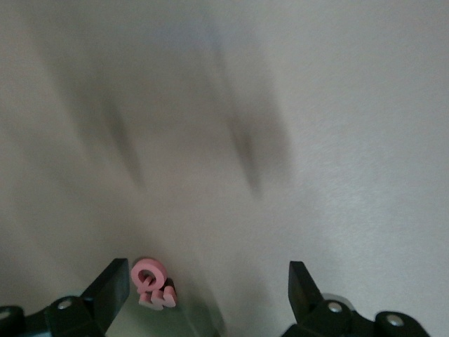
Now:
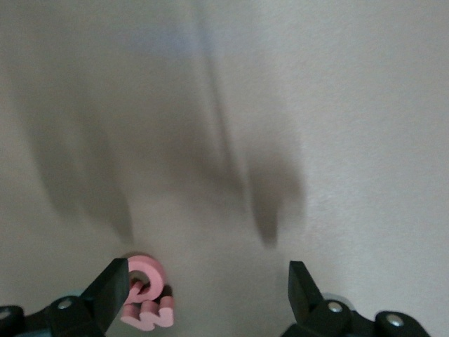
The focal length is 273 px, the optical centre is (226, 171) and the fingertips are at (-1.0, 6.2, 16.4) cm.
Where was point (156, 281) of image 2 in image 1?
[160, 276]
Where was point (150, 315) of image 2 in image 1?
[158, 299]
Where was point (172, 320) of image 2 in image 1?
[175, 302]
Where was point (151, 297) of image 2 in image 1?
[158, 287]
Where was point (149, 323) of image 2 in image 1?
[159, 305]
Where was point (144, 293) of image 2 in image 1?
[153, 284]
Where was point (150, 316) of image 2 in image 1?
[158, 300]
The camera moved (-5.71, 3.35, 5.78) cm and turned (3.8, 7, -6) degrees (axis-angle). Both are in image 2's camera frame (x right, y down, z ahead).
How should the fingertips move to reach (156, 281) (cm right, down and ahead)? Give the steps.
Same point in image 1: (160, 276)
Lens distortion: small
Without the rotation = (160, 276) rotated by (-3.8, -7, 6) degrees = (108, 292)
Parallax in x = 108 − 156 = -48 px
Pixels from centre = 108 − 226 = -118 px
Depth = (focal length × move right − pixels from centre × move ahead) ÷ parallax = (273 × (-5.71) − (-118) × 5.78) ÷ (-48) = (-1558.83 − (-682.04)) ÷ (-48) = -876.79 ÷ (-48) = 18.3 cm
Right of the camera = (x − centre x) × depth ÷ focal length = (156 − 226) × 18.3 ÷ 273 = -4.7 cm
Down from the camera = (y − centre y) × depth ÷ focal length = (281 − 171) × 18.3 ÷ 273 = 7.4 cm
Offset = (right, down, depth) − fingertips = (-4.7, 7.4, 18.3) − (-1.0, 6.2, 16.4) = (-3.7, 1.2, 1.9) cm
Would the fingertips close on that exact spot? no
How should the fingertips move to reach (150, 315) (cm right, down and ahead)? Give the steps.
Same point in image 1: (158, 299)
Lens distortion: small
Without the rotation = (158, 299) rotated by (-3.8, -7, 6) degrees = (103, 318)
Parallax in x = 103 − 150 = -47 px
Pixels from centre = 103 − 226 = -123 px
Depth = (focal length × move right − pixels from centre × move ahead) ÷ parallax = (273 × (-5.71) − (-123) × 5.78) ÷ (-47) = (-1558.83 − (-710.94)) ÷ (-47) = -847.89 ÷ (-47) = 18.0 cm
Right of the camera ≈ -5.1 cm
Down from the camera ≈ 9.6 cm
Offset = (right, down, depth) − fingertips = (-5.1, 9.6, 18.0) − (-1.0, 6.2, 16.4) = (-4.1, 3.4, 1.6) cm
Would the fingertips close on that exact spot? no
